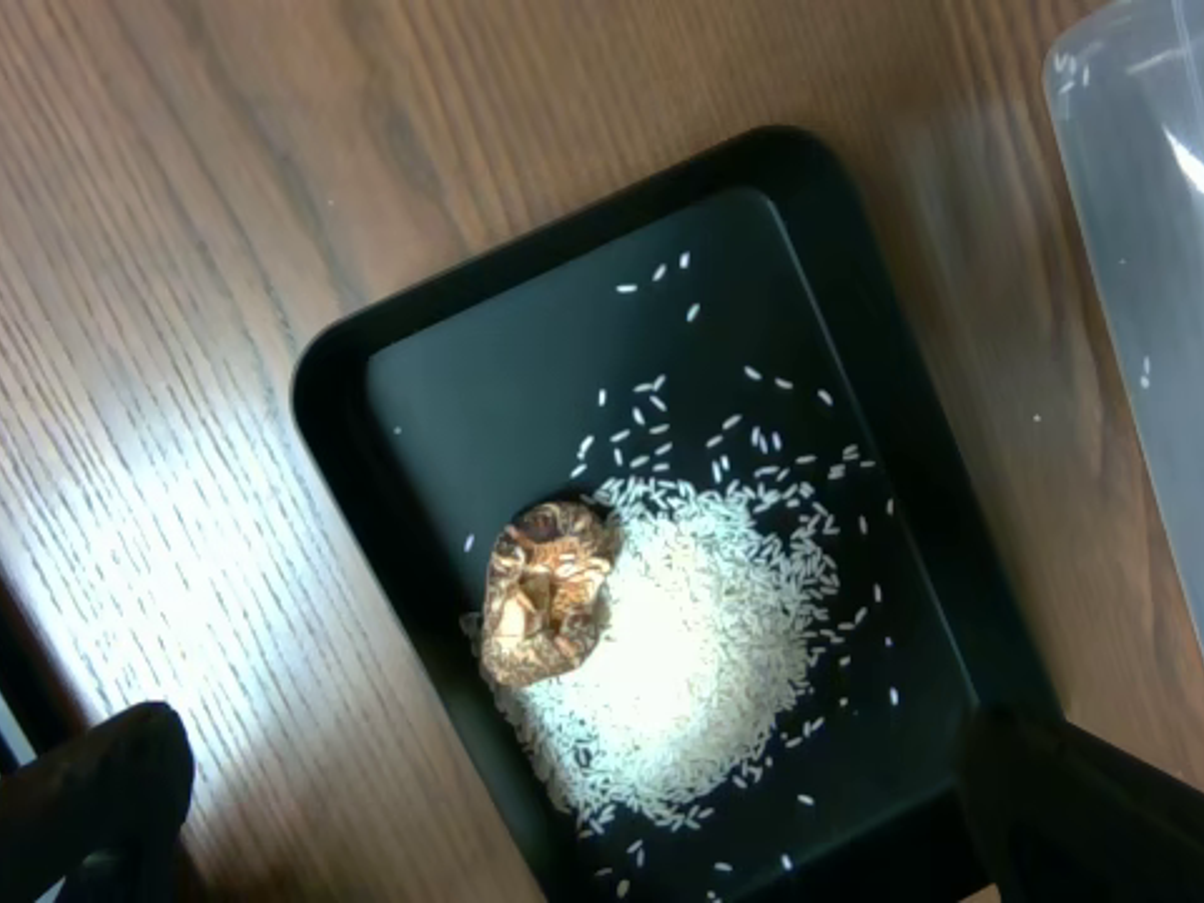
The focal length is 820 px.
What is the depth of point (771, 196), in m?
0.285
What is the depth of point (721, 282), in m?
0.290
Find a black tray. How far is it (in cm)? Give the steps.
Location: (450, 380)
Edges: (445, 703), (962, 464)
Size in the image = √((962 − 445)² + (703 − 464)²) = 570 px
Actual size ≈ 19.4 cm
Distance = focal length × actual size / size in the image = 820 × 19.4 / 570 = 27.9 cm
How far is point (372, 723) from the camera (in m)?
0.298
